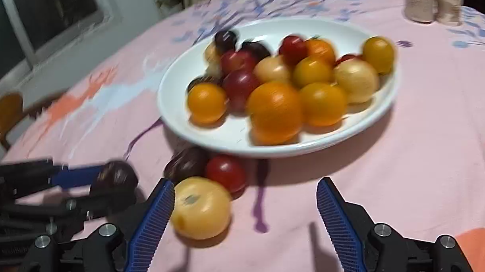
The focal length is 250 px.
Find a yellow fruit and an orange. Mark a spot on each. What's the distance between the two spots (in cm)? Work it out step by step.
Yellow fruit: pixel (356, 76), depth ≈ 18.8 cm
Orange: pixel (275, 110), depth ≈ 17.1 cm
Gap in the image plane ≈ 7.8 cm
Depth gap = 18.8 - 17.1 = 1.7 cm
Total distance = sqrt(gap in the image plane^2 + depth gap^2) = sqrt(7.8^2 + 1.7^2) = 8.0 cm
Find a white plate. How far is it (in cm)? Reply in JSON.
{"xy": [232, 133], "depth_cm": 21.7}
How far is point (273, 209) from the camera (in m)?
0.162
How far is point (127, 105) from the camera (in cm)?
30.8
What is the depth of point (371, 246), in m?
0.068
